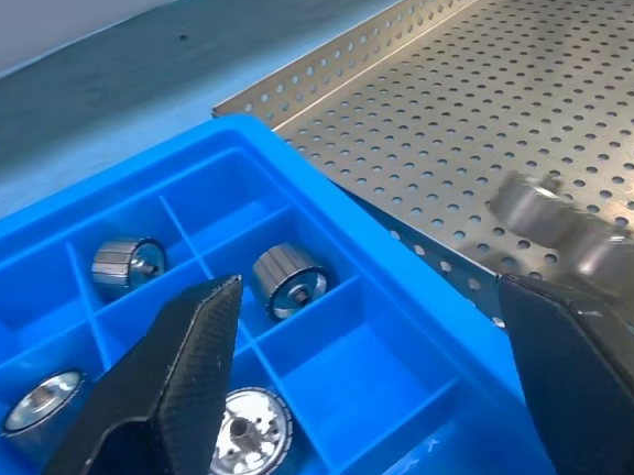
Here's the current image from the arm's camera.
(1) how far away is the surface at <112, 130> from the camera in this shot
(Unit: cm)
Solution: 36.9 cm
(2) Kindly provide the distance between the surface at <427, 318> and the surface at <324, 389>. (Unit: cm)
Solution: 6.3 cm
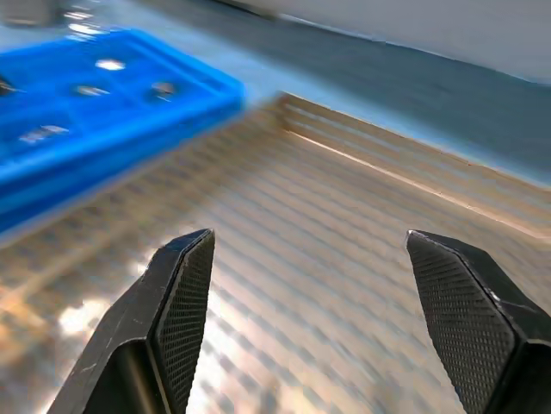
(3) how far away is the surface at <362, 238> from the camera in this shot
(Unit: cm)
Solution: 24.2 cm
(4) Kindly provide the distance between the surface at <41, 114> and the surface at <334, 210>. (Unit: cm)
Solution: 27.6 cm
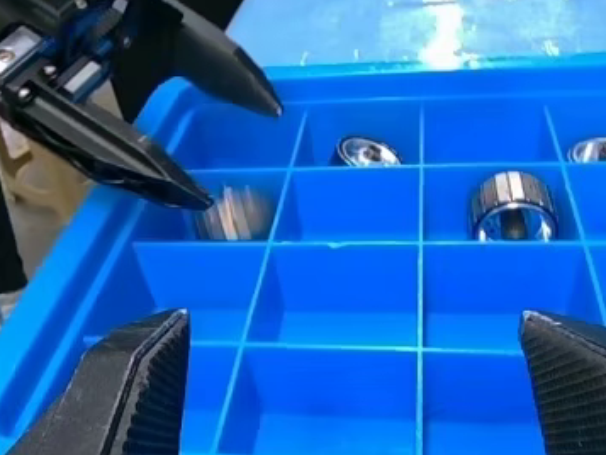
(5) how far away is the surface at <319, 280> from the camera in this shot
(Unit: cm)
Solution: 23.3 cm
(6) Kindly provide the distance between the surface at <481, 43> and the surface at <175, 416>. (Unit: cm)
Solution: 39.3 cm
